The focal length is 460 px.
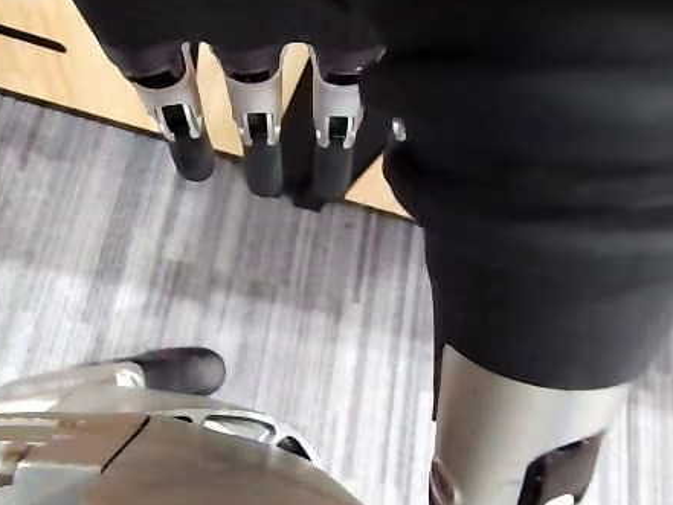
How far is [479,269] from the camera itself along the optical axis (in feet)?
0.233

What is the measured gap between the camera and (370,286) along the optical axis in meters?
0.730

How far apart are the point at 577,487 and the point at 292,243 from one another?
638mm

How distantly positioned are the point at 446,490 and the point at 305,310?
0.591m

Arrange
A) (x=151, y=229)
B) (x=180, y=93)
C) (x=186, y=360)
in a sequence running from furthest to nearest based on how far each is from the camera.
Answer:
1. (x=151, y=229)
2. (x=186, y=360)
3. (x=180, y=93)

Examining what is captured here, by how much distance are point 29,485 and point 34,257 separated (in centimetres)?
55.6

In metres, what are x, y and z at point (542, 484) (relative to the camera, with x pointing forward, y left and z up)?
(0.084, -0.038, -0.043)

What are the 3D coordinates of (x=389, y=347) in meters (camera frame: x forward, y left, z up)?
(0.707, -0.082, -0.147)

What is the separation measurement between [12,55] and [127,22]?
56.5cm

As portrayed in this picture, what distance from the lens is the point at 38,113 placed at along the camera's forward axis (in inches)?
25.71

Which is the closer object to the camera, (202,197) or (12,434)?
(12,434)

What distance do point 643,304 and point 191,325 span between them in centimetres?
61.2

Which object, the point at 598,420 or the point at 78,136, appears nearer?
the point at 598,420

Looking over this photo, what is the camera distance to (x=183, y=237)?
0.659m

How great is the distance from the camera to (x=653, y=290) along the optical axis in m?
0.065

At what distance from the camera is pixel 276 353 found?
0.646m

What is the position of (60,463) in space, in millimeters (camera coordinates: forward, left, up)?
(128, 83, -63)

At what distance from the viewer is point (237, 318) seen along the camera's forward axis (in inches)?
25.38

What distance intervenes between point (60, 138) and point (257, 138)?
616 millimetres

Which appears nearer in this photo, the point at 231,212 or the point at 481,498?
the point at 481,498

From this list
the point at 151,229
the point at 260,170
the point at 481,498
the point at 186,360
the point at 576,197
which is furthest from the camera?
the point at 151,229

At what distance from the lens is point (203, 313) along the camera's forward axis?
2.070 ft

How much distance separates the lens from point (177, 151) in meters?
0.158
